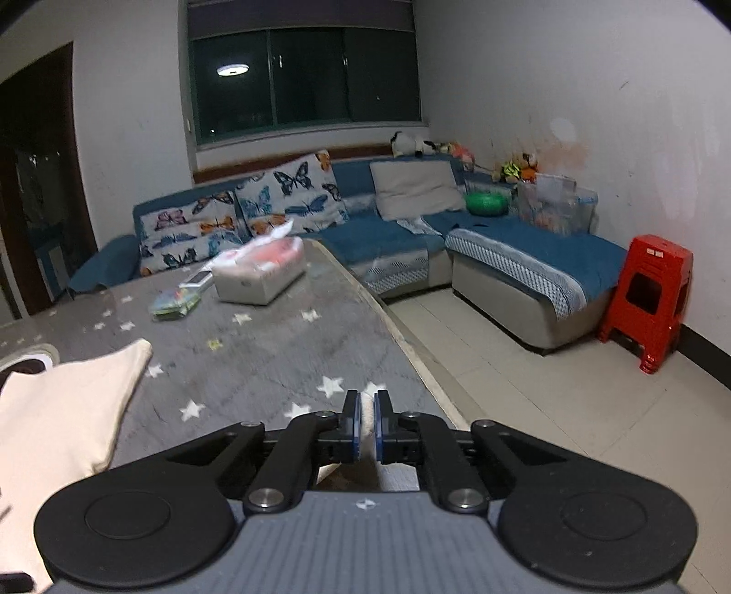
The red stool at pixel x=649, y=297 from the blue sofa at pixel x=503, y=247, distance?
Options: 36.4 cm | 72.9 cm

72.9 cm

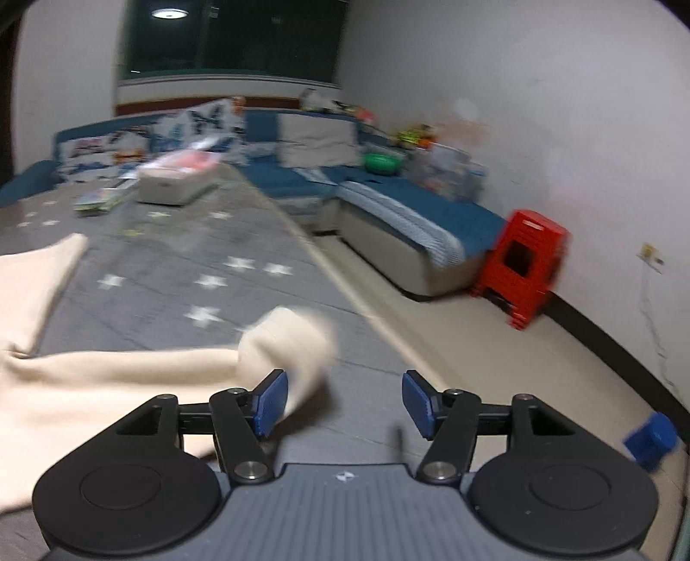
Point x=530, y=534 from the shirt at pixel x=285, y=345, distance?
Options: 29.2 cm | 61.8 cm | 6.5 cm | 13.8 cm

13.8 cm

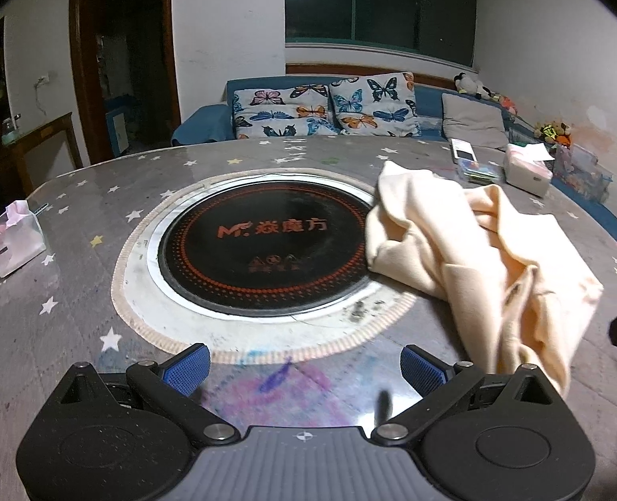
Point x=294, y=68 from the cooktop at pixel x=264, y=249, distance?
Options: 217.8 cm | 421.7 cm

217.8 cm

